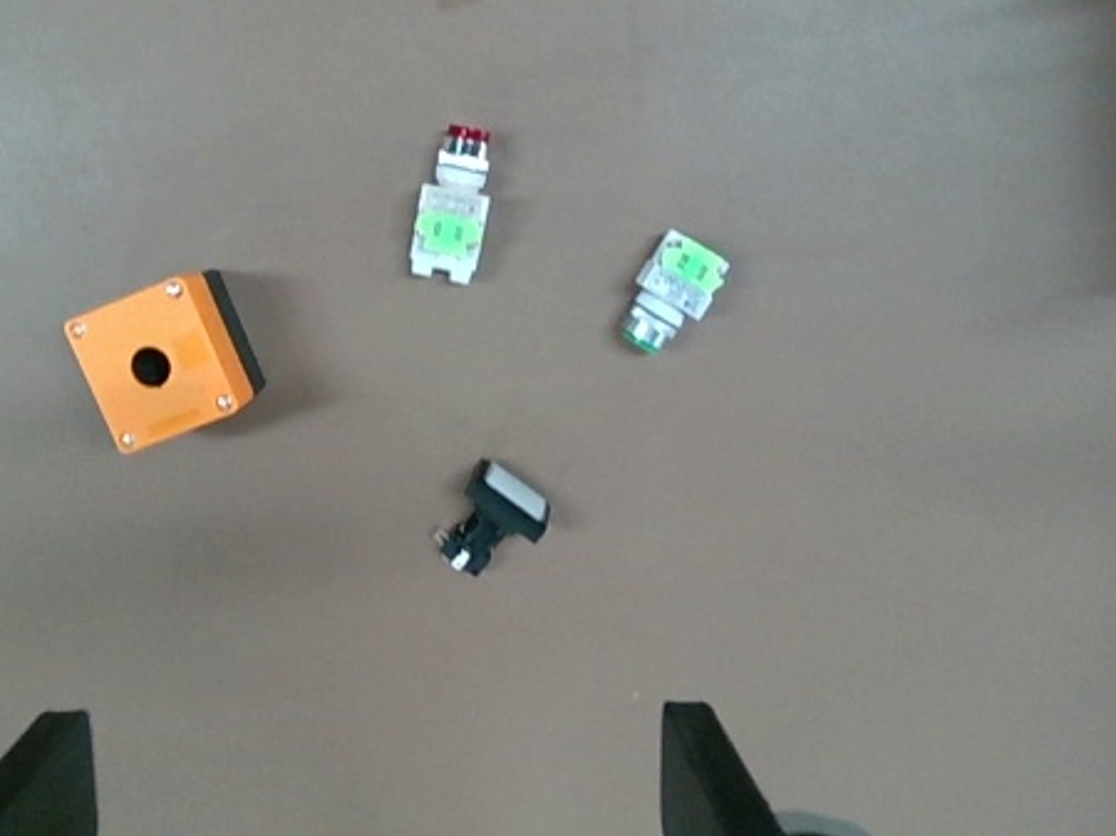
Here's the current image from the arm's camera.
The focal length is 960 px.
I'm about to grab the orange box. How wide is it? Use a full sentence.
For the orange box, the width is 8.6 cm.
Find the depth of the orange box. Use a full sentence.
The depth of the orange box is 52.0 cm.
